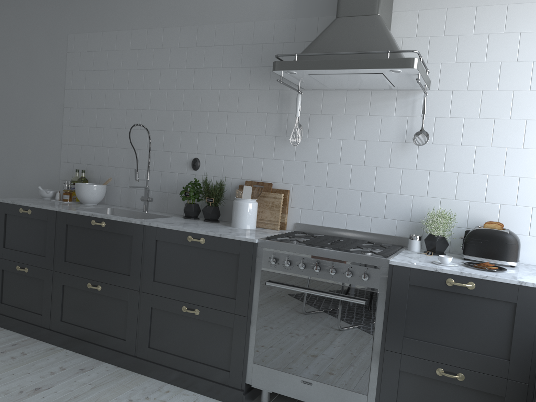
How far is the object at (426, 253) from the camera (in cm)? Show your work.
Opposite edges: (416, 253), (433, 255)
Actual span ≈ 9.8 cm
Apparent span = sqrt((433 - 416)^2 + (255 - 253)^2) = 17 px
Focal length ≈ 460 px
Depth = focal length * actual span / apparent span = 460 * 9.8 / 17 = 265.2 cm
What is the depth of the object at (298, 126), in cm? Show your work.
Opposite edges: (301, 93), (292, 145)
Actual span ≈ 36.2 cm
Apparent span = sqrt((301 - 292)^2 + (145 - 93)^2) = 53 px
Depth = focal length * actual span / apparent span = 460 * 36.2 / 53 = 314.2 cm
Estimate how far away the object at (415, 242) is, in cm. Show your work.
Opposite edges: (414, 234), (414, 251)
Actual span ≈ 10.7 cm
Apparent span = 251 - 234 = 17 px
Depth = focal length * actual span / apparent span = 460 * 10.7 / 17 = 289.5 cm
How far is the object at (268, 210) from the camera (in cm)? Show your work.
Opposite edges: (269, 192), (269, 229)
Actual span ≈ 26.6 cm
Apparent span = 229 - 192 = 37 px
Depth = focal length * actual span / apparent span = 460 * 26.6 / 37 = 330.7 cm
